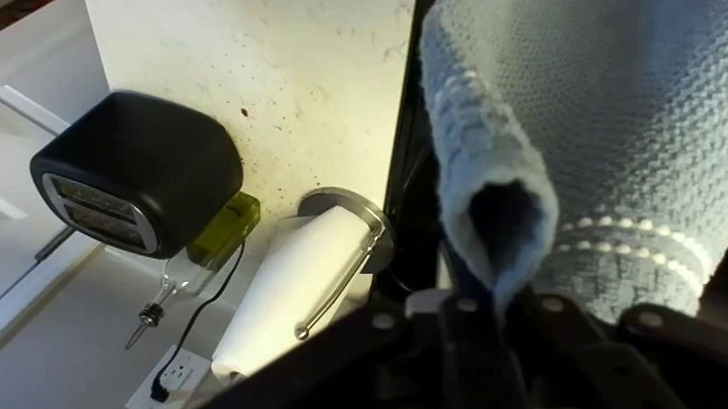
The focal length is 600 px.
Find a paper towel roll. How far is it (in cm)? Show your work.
Pixel: (312, 255)
Edges: (224, 381), (343, 209)
Size in the image = √((343 - 224)² + (381 - 209)²) = 209 px
True size ≈ 29.4 cm
Depth = focal length · true size / size in the image = 600 · 29.4 / 209 = 84.4 cm
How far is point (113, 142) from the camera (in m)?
0.838
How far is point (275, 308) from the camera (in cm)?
77.4
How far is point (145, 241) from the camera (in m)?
0.831
